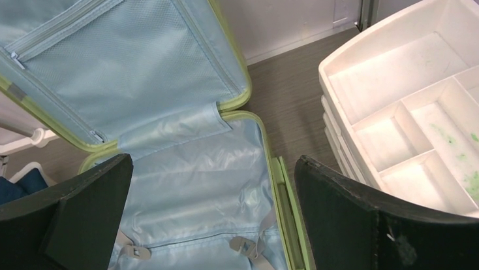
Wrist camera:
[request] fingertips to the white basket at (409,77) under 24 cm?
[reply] no
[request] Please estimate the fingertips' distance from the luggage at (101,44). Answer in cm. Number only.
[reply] 41.5
